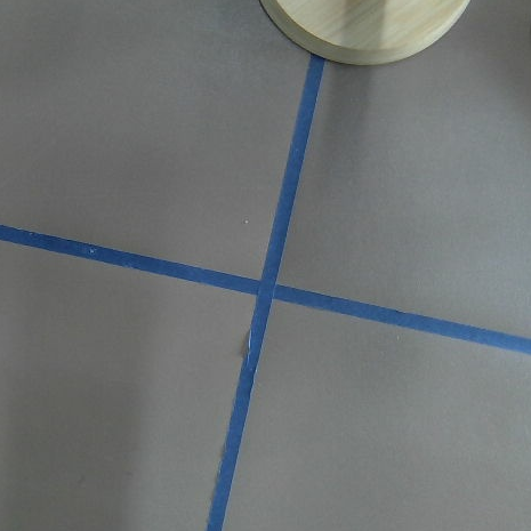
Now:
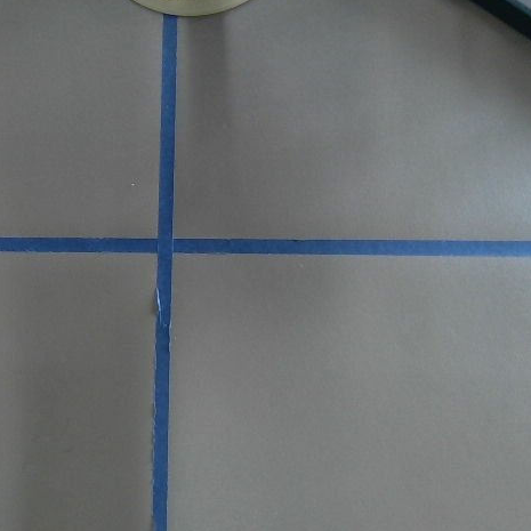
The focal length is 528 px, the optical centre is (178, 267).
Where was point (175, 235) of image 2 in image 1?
[278, 281]
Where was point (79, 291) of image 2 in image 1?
[170, 318]
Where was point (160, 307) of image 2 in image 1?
[249, 350]
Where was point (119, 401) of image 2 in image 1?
[189, 435]
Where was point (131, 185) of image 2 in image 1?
[244, 221]
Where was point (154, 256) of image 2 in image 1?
[254, 298]
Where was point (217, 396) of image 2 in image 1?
[288, 449]
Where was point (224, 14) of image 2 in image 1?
[373, 68]
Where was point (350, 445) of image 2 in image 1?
[407, 521]
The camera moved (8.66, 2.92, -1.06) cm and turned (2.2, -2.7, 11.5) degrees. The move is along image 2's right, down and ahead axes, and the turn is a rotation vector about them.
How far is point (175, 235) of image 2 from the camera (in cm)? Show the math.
Same point in image 1: (278, 281)
Lens distortion: small
Without the rotation = (278, 281) rotated by (-2.2, 2.7, -11.5) degrees = (307, 278)
Parallax in x = 307 - 175 = 132 px
Pixels from centre = 307 - 178 = 129 px
Depth = (focal length * move right - pixels from centre * move ahead) / parallax = (528 * 8.66 - 129 * (-1.06)) / 132 = (4572.48 - (-136.74)) / 132 = 4709.22 / 132 = 35.7 cm
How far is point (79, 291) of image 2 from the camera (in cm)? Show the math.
Same point in image 1: (170, 318)
Lens distortion: small
Without the rotation = (170, 318) rotated by (-2.2, 2.7, -11.5) degrees = (207, 337)
Parallax in x = 207 - 79 = 128 px
Pixels from centre = 207 - 178 = 29 px
Depth = (focal length * move right - pixels from centre * move ahead) / parallax = (528 * 8.66 - 29 * (-1.06)) / 128 = (4572.48 - (-30.74)) / 128 = 4603.22 / 128 = 36.0 cm
